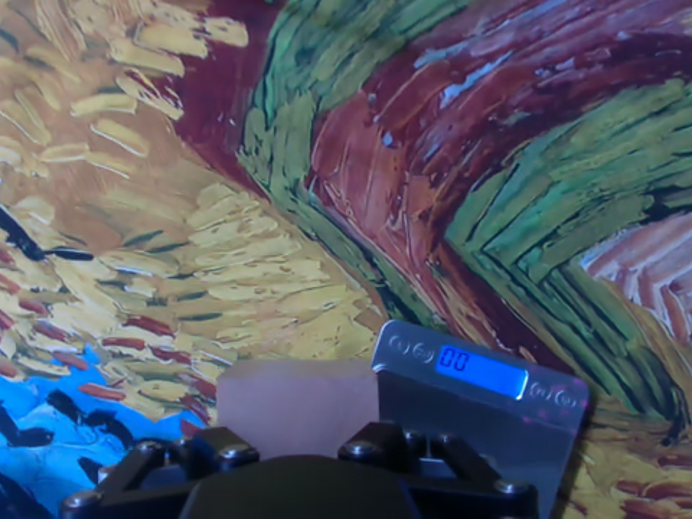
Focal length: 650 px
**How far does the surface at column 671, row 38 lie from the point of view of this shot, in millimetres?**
Around 331 millimetres.

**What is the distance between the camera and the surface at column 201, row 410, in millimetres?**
Maybe 336 millimetres.

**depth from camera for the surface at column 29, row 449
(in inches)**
13.3 inches, roughly.

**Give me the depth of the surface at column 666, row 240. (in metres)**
Roughly 0.332 metres from the viewpoint.

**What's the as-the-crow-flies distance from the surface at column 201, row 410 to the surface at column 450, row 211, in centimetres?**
The distance is about 16.4 centimetres.

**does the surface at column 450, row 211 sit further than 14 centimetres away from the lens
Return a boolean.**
True

